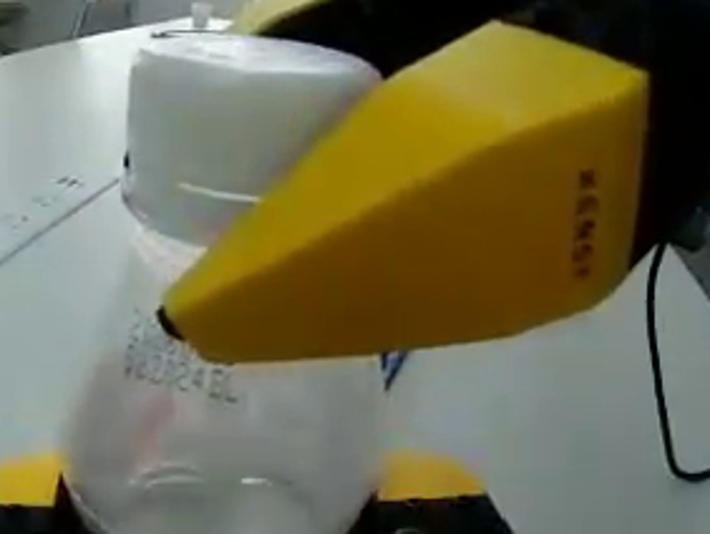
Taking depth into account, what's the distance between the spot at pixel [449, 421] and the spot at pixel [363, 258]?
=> 0.230 metres
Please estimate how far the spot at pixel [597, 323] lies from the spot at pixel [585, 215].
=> 0.355 metres
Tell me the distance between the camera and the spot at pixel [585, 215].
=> 0.051 metres
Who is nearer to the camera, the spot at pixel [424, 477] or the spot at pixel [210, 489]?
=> The spot at pixel [210, 489]
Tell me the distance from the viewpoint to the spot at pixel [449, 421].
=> 0.259 metres
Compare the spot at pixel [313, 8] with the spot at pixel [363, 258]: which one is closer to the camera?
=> The spot at pixel [363, 258]
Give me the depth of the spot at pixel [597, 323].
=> 0.365 metres
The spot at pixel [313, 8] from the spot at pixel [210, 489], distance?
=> 0.078 metres
